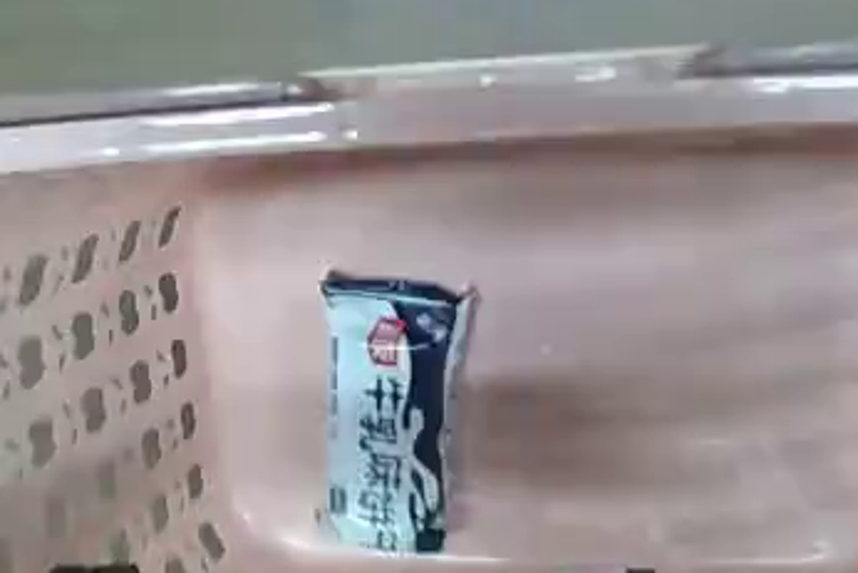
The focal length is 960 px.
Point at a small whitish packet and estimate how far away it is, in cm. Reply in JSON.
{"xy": [398, 331], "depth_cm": 30.4}
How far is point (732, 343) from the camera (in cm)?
30.7
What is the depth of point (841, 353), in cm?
30.2
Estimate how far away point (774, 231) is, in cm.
29.6
